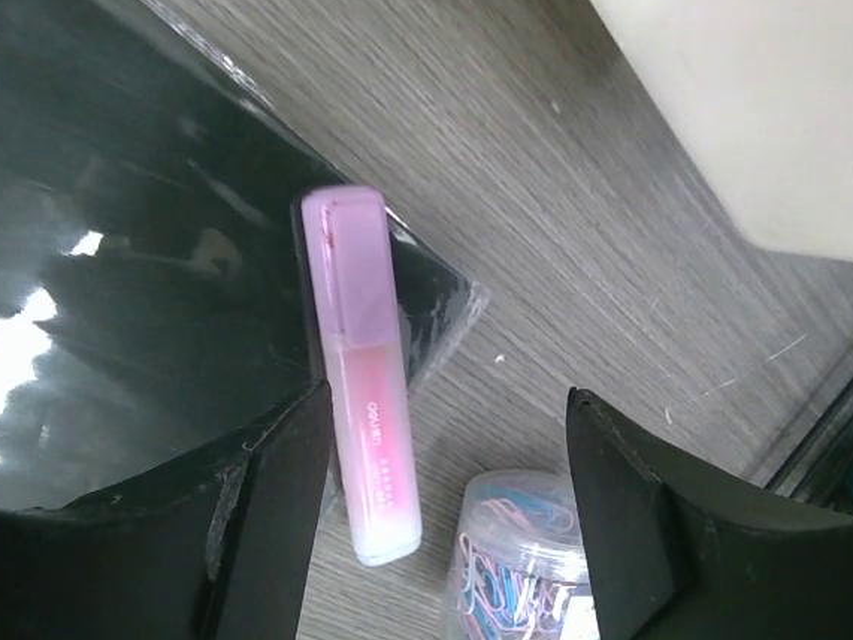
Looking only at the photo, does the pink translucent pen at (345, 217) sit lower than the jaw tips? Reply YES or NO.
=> NO
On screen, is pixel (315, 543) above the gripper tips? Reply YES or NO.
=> NO
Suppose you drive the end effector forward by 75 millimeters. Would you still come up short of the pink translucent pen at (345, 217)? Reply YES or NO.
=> NO
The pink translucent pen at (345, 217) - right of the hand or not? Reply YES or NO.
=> NO
